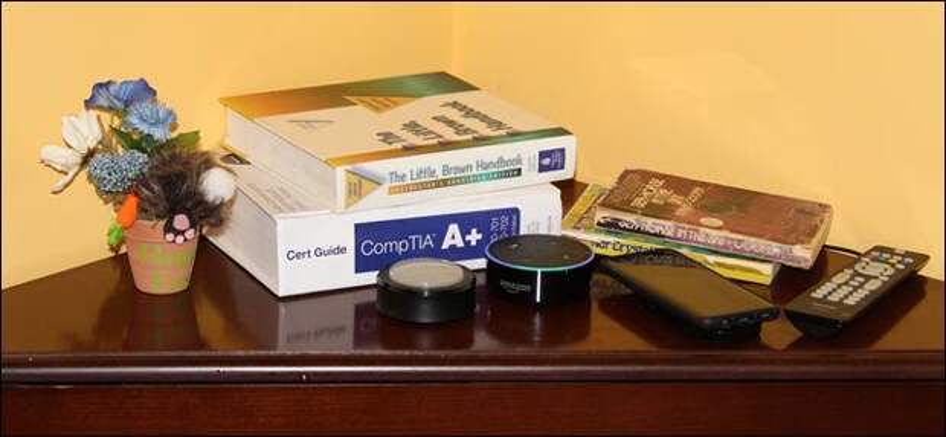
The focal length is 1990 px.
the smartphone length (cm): 14
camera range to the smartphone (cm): 154
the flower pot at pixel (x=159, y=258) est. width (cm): 6
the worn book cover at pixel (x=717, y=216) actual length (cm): 18
